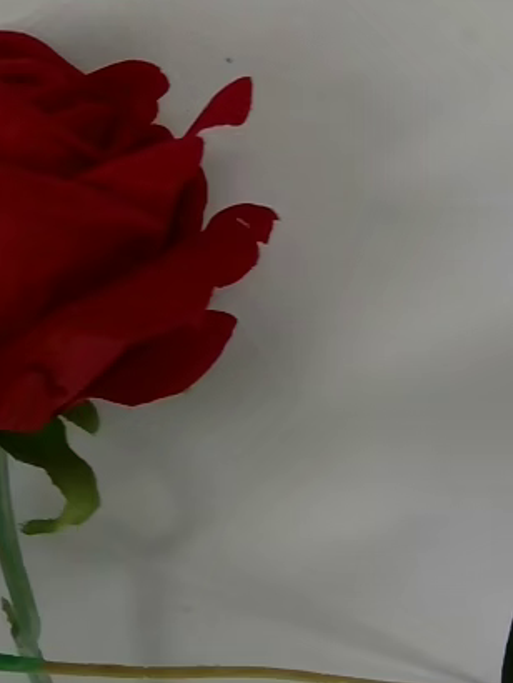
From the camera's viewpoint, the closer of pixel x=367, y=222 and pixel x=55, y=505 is pixel x=367, y=222.
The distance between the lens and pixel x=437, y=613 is 18.8 cm.
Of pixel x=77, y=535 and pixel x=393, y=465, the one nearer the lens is pixel x=393, y=465.
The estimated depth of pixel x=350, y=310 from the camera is 14.4 cm.
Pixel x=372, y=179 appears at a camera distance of 12.8 cm.
